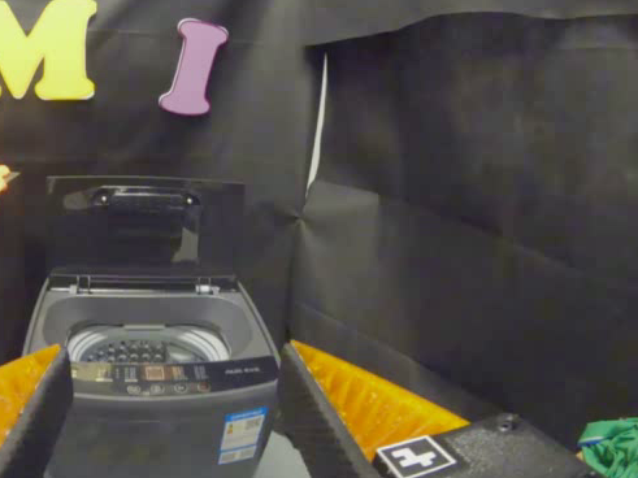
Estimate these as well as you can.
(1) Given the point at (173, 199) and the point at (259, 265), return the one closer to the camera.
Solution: The point at (173, 199)
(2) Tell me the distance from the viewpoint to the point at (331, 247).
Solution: Roughly 42.0 inches
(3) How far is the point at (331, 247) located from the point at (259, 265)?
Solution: Roughly 9.0 inches
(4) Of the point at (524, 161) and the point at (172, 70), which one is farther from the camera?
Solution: The point at (172, 70)
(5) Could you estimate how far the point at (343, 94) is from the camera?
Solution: Roughly 39.2 inches
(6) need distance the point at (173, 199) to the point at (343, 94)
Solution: Roughly 22.0 inches
